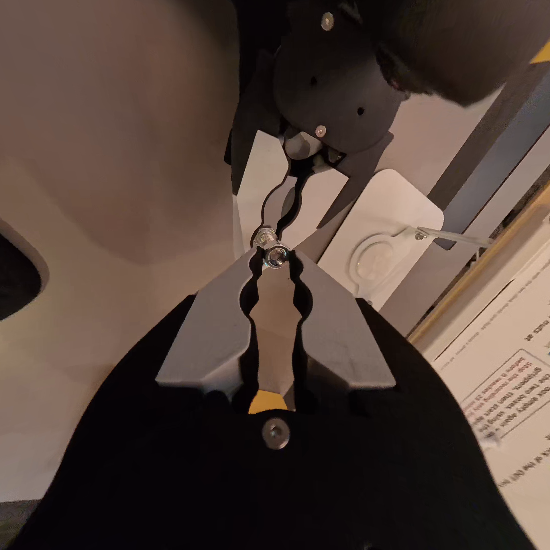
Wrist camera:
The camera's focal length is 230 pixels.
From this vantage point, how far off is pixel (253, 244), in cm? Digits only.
17.9
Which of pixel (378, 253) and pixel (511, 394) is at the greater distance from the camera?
pixel (378, 253)
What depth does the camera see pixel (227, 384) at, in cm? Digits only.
6.8
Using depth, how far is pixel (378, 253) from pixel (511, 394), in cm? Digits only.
20.9
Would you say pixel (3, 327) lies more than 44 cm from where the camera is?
nope
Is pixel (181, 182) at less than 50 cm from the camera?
yep
